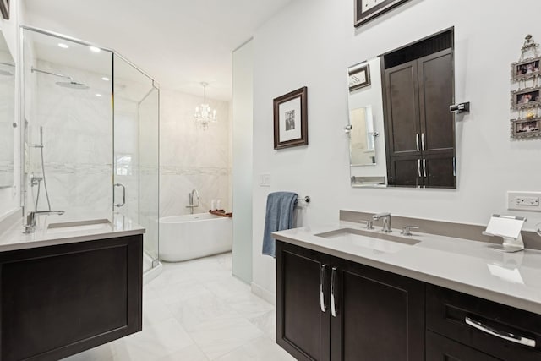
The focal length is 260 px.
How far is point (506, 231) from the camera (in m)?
1.11
